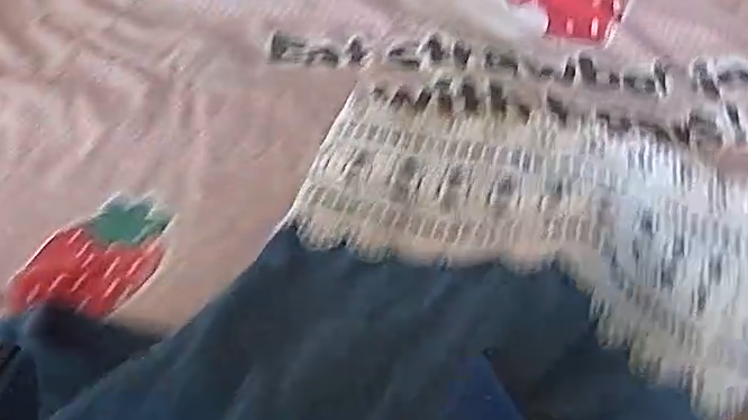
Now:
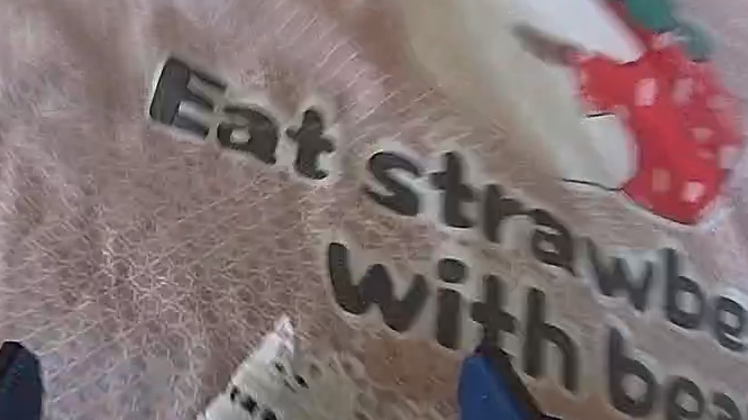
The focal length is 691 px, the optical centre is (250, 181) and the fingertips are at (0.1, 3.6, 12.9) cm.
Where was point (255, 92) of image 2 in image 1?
[324, 39]
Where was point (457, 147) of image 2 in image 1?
[436, 32]
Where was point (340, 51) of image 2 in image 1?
[364, 11]
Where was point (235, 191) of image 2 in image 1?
[320, 78]
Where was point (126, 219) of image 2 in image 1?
[267, 95]
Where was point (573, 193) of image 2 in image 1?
[511, 42]
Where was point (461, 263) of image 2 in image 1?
[447, 80]
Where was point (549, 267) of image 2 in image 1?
[501, 71]
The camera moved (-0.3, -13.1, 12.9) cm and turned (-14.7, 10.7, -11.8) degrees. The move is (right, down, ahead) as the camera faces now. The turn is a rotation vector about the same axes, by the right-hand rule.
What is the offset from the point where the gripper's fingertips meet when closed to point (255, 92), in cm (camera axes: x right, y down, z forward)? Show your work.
Match in image 1: (324, 39)
Lens distortion: small
Corrected for the turn = (324, 39) rotated by (14.7, -10.7, 11.8) degrees = (245, -151)
Shift in y = -151 - 92 = -243 px
Pixels from centre = -151 - 181 = -332 px
Depth = (focal length · move down - pixels from centre · move ahead) / shift = (691 · (-13.1) - (-332) · 12.9) / (-243) = (-9052.1 - (-4282.8)) / (-243) = -4769.3 / (-243) = 19.6 cm
Right of the camera = (x - centre x) · depth / focal length = (255 - 250) · 19.6 / 691 = 0.1 cm
Down from the camera = (y - centre y) · depth / focal length = (92 - 181) · 19.6 / 691 = -2.5 cm
From the fingertips = (right, down, depth) - fingertips = (0.1, -2.5, 19.6) - (0.1, 3.6, 12.9) = (0.0, -6.1, 6.7) cm
Between the fingers? no
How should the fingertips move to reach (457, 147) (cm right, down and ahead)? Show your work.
Match in image 1: (436, 32)
Lens distortion: small
Corrected for the turn = (436, 32) rotated by (14.7, -10.7, 11.8) degrees = (359, -127)
Shift in y = -127 - 147 = -274 px
Pixels from centre = -127 - 181 = -308 px
Depth = (focal length · move down - pixels from centre · move ahead) / shift = (691 · (-13.1) - (-308) · 12.9) / (-274) = (-9052.1 - (-3973.2)) / (-274) = -5078.9 / (-274) = 18.5 cm
Right of the camera ≈ 5.7 cm
Down from the camera ≈ -0.9 cm
From the fingertips = (right, down, depth) - fingertips = (5.7, -0.9, 18.5) - (0.1, 3.6, 12.9) = (5.6, -4.5, 5.6) cm
Between the fingers? no
